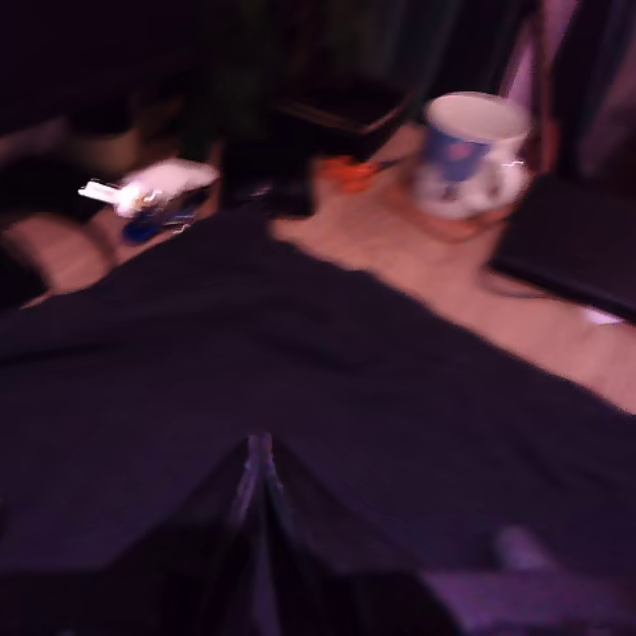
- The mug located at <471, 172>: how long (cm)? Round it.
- About 11 centimetres.
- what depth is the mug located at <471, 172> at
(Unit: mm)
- About 496 millimetres.
